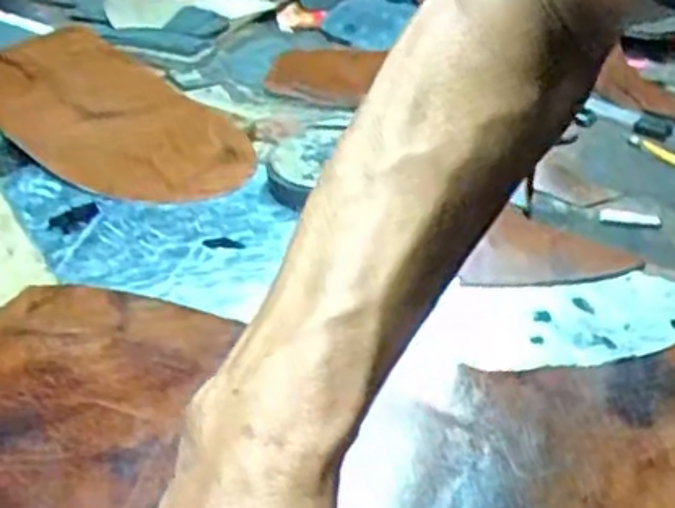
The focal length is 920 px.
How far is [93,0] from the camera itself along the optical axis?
96.9cm

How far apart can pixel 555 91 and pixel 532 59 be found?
2.5cm

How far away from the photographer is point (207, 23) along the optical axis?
3.038 feet

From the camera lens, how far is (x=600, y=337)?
534 millimetres

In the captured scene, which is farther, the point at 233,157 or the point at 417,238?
the point at 233,157

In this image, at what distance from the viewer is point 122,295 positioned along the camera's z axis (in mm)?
560

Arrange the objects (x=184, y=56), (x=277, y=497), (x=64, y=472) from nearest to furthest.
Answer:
(x=277, y=497), (x=64, y=472), (x=184, y=56)

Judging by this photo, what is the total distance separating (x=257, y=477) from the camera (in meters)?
0.279

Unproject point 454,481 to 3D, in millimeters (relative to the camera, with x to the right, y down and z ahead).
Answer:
(57, 110, 451)

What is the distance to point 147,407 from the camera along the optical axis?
48.7cm

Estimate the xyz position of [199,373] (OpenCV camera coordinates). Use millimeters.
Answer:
(-76, 66, 509)

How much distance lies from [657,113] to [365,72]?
27.1cm

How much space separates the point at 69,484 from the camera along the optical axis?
17.53 inches

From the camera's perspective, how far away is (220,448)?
0.285m

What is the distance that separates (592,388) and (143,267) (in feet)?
0.932

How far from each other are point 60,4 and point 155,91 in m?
0.271

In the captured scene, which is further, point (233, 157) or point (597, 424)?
point (233, 157)

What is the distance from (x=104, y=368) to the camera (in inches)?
20.14

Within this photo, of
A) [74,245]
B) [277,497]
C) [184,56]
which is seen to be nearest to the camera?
[277,497]

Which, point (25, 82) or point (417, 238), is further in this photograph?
point (25, 82)

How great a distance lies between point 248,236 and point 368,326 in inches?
12.89

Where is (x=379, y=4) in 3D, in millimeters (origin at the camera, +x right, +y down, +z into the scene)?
(47, -279, 1016)

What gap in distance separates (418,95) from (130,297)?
0.287 meters
